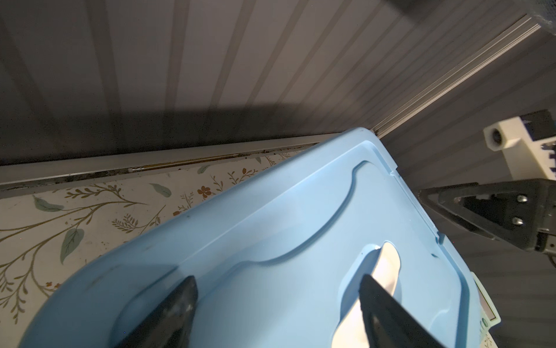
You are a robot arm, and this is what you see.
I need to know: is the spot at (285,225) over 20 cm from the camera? no
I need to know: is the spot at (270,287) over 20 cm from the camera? no
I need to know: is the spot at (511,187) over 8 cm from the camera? yes
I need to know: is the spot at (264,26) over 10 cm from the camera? yes
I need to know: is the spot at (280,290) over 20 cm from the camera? no
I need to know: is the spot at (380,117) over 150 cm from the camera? no
